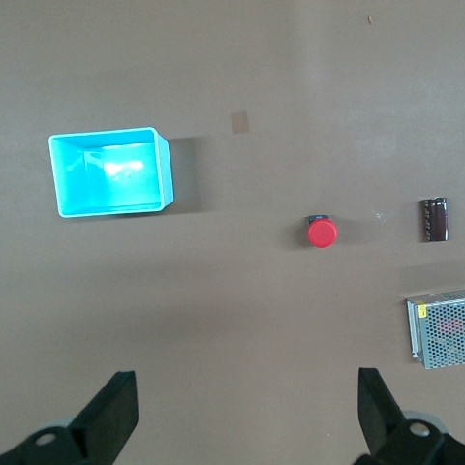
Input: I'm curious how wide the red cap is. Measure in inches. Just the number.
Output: 1.4
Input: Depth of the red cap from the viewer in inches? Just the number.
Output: 19.2
